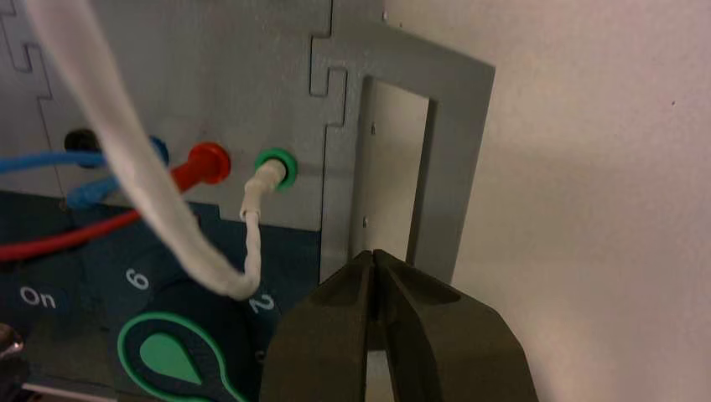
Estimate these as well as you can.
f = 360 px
**Question:** I'd like the distance from the camera to the spot at pixel (x=41, y=91). Measure in mm. Leave out the unit.
**Answer:** 119

**Question:** What distance is the point at (x=457, y=160) from the camera at, in mm? Leave out the unit.
**Answer:** 110

**Question:** distance camera the spot at pixel (x=692, y=290)
Measure in mm. Leave out the unit.
**Answer:** 206

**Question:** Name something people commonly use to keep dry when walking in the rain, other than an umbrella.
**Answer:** A raincoat

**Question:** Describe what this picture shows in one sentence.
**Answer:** A dark gripper points at a grey panel with coloured cables plugged into sockets and a dark knob with a green marking, beside a plain pale surface.

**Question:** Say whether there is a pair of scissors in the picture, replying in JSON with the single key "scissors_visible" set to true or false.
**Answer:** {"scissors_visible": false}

**Question:** Need the farther of the spot at pixel (x=684, y=342) and the spot at pixel (x=247, y=322) from the camera.
**Answer:** spot at pixel (x=684, y=342)

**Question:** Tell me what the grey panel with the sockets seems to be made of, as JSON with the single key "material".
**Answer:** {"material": "plastic"}

